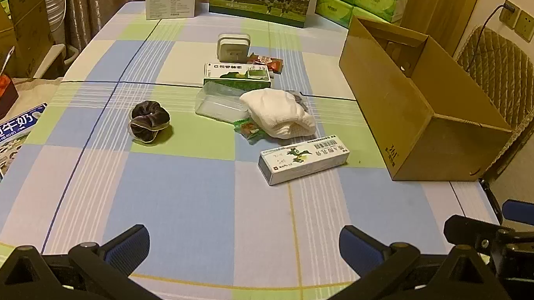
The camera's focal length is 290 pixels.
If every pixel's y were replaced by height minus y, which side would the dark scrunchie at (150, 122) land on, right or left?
left

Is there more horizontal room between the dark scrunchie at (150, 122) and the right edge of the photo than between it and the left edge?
yes

